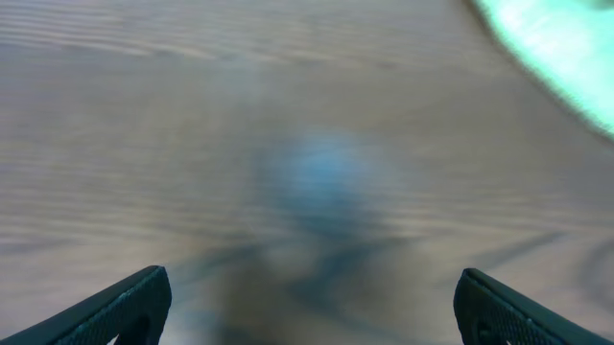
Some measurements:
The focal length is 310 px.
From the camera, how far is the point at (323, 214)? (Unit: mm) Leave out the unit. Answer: 226
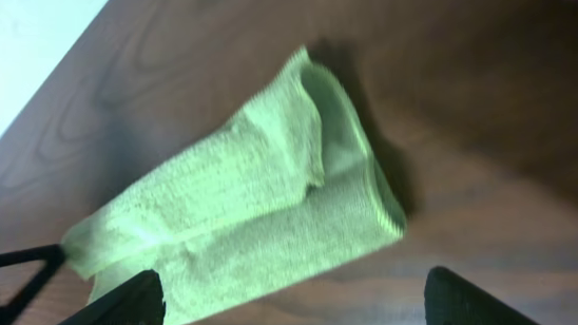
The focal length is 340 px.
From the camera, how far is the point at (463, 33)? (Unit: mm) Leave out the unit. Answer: 152
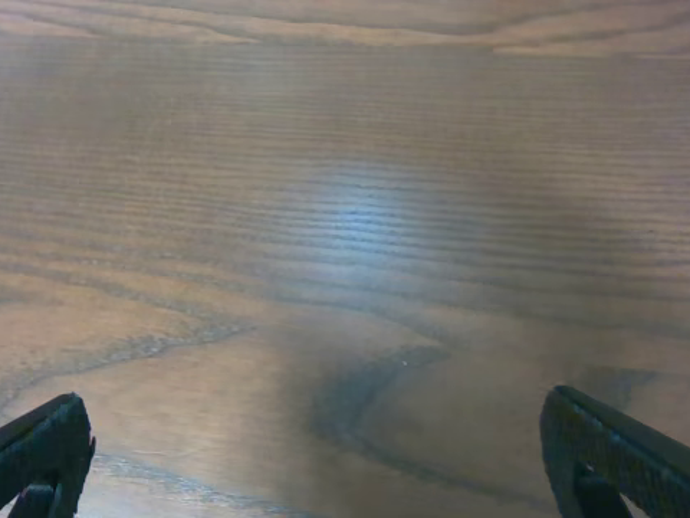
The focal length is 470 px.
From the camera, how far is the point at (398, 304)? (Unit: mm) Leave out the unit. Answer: 198
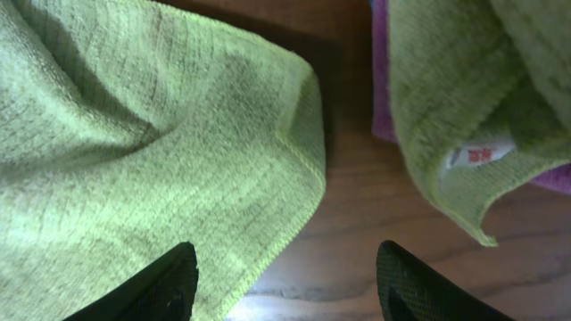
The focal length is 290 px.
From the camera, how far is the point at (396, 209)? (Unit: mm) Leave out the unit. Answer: 153
